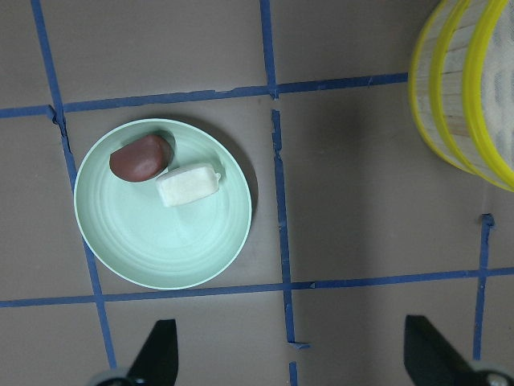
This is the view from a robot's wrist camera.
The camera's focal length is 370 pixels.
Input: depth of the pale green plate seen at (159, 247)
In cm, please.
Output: 45.1 centimetres
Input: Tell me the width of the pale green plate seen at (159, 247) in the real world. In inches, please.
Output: 7.7 inches
